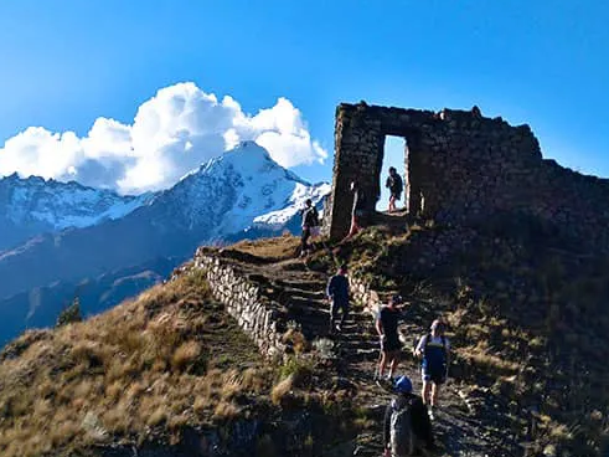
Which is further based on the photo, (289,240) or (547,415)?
(289,240)

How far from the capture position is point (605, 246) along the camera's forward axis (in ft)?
92.4

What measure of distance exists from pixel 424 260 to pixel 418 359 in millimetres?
6030

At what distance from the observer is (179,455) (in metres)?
13.8

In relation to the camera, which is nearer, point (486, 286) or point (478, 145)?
point (486, 286)

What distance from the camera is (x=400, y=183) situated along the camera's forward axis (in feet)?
93.9

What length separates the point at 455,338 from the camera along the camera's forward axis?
1963cm

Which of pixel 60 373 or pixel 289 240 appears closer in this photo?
pixel 60 373

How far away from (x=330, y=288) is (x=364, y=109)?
9.84m

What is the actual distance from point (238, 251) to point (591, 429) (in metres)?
16.7

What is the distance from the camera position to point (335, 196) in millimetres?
27076

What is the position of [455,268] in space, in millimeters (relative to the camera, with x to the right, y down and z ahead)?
(5145, 1376, 23711)

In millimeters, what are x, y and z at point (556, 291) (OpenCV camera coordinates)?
(8346, 2082, 23169)

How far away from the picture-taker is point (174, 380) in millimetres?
17183

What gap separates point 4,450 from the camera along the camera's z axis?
13797 mm

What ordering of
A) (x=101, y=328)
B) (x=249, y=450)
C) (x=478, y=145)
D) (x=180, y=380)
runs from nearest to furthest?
(x=249, y=450) < (x=180, y=380) < (x=101, y=328) < (x=478, y=145)

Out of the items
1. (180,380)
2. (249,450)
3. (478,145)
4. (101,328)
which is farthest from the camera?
(478,145)

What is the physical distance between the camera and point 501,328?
20.4 m

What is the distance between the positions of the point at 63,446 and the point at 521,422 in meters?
9.84

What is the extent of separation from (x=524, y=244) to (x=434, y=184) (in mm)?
4006

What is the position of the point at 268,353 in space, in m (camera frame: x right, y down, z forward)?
(-0.98, 3.41, 18.93)

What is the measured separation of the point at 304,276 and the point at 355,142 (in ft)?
19.3

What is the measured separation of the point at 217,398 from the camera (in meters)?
15.6
